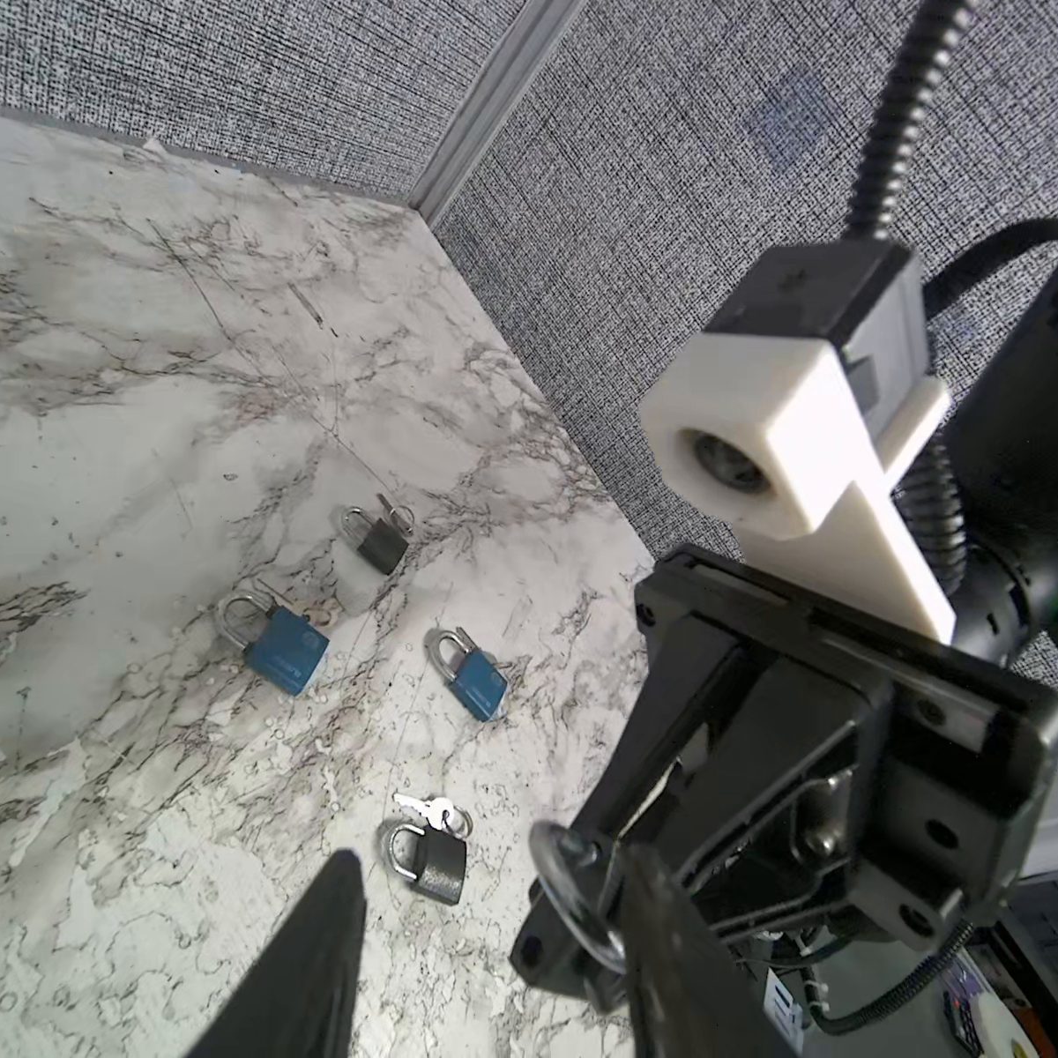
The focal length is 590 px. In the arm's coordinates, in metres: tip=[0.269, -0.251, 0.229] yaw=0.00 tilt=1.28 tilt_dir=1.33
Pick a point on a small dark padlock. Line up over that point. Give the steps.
Small dark padlock: at (438, 861)
Spot straight below the gripper: (112, 1021)
Gap right in the image ≈ 0.137 m
Gap up in the image ≈ 0.071 m
Image right, in the arm's axes = (cos(yaw), sin(yaw)) = (cos(0.00), sin(0.00)) = (1.000, 0.000)
Image up, in the arm's axes = (-sin(yaw), cos(yaw)) = (0.000, 1.000)
Move = gap right × image right + gap up × image up = 0.137 × (1.000, 0.000) + 0.071 × (0.000, 1.000) = (0.137, 0.071) m
Target = tip + move = (0.269, -0.251) + (0.137, 0.071) = (0.406, -0.180) m
Distance to move = √(0.137² + 0.071²) = 0.154 m
Lined up before moving (within 0.02 m)? 0.154 ≥ 0.02, so no
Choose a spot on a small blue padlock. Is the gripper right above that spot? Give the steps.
Small blue padlock: at (285, 651)
Spot straight below the gripper: (112, 1021)
Gap right in the image ≈ 0.026 m
Gap up in the image ≈ 0.152 m
Image right, in the arm's axes = (cos(yaw), sin(yaw)) = (cos(0.00), sin(0.00)) = (1.000, 0.000)
Image up, in the arm's axes = (-sin(yaw), cos(yaw)) = (0.000, 1.000)
Move = gap right × image right + gap up × image up = 0.026 × (1.000, 0.000) + 0.152 × (0.000, 1.000) = (0.026, 0.152) m
Target = tip + move = (0.269, -0.251) + (0.026, 0.152) = (0.295, -0.099) m
Distance to move = √(0.026² + 0.152²) = 0.154 m
Lined up (within 0.02 m)? 0.154 ≥ 0.02, so no
